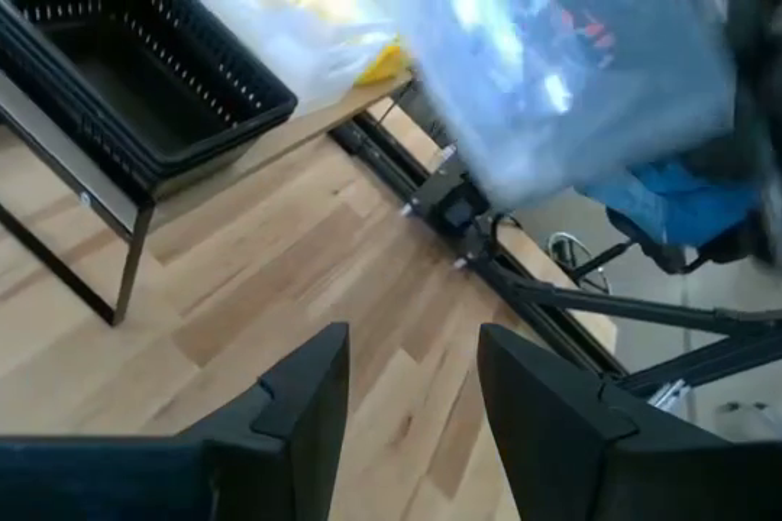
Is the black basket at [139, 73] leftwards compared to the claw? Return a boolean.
true
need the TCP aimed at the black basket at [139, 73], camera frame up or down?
Shift up.
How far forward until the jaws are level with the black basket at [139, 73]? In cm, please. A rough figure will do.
24 cm or so.
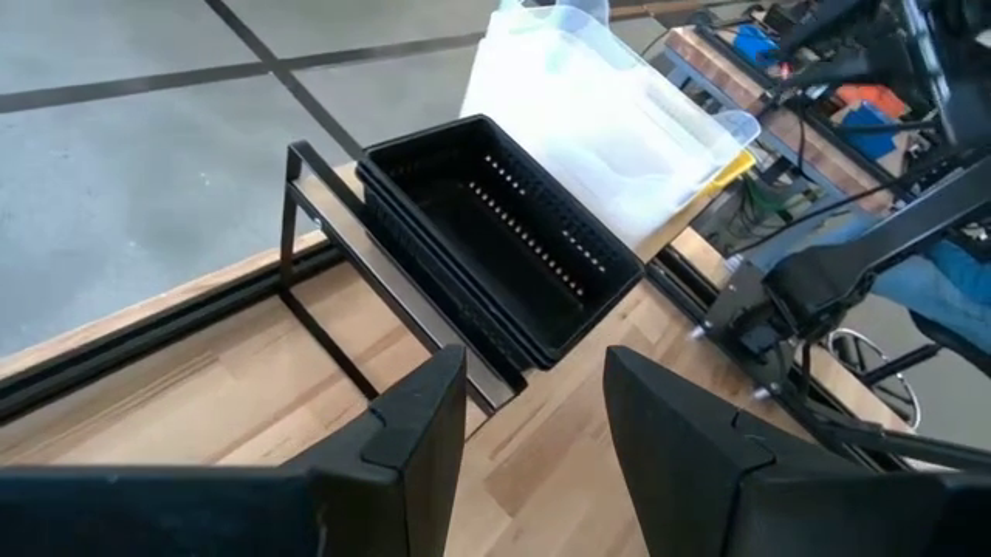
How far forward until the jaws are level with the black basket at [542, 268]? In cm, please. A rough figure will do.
24 cm or so.
